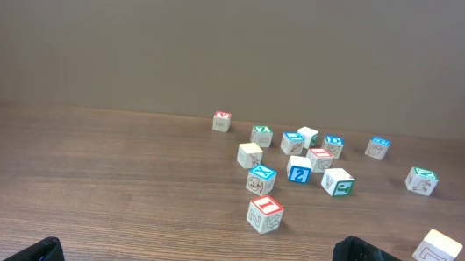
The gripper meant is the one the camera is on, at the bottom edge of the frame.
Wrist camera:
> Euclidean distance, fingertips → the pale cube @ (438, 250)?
Approximately 0.341 metres.
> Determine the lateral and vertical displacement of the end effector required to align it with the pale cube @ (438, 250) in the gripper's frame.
0.256 metres to the right; 0.160 metres down.
